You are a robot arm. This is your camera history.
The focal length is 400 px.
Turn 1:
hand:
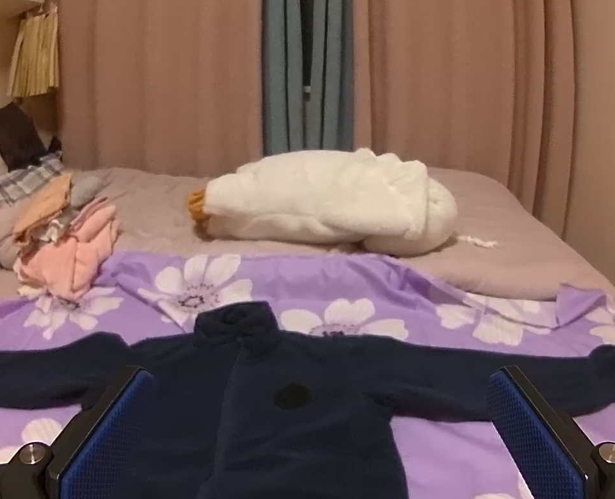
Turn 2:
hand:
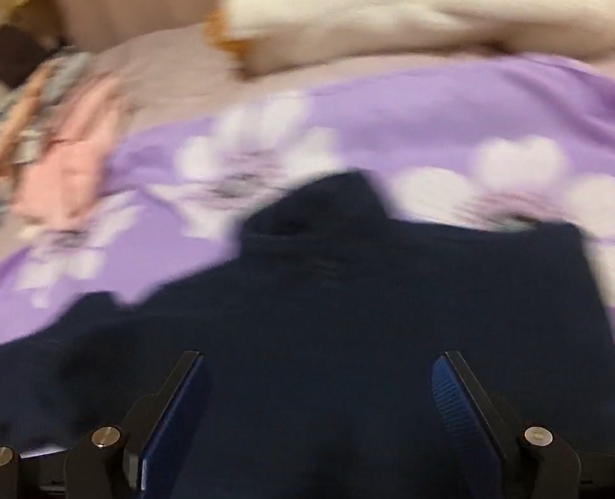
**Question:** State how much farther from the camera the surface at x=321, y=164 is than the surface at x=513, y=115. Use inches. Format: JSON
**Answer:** {"answer_in": 3.3}

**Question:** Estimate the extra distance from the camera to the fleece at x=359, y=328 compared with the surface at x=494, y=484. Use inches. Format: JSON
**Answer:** {"answer_in": 7.5}

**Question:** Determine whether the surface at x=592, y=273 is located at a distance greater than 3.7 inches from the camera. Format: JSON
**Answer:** {"answer": true}

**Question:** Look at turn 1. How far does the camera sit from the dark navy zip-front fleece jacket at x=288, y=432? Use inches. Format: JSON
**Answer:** {"answer_in": 16.0}

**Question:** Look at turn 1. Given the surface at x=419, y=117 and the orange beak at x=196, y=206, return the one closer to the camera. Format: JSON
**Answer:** {"answer": "orange beak at x=196, y=206"}

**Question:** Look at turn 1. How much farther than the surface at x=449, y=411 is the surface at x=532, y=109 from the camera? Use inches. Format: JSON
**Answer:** {"answer_in": 34.0}

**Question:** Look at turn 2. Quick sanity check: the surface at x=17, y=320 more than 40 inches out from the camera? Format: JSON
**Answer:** {"answer": false}

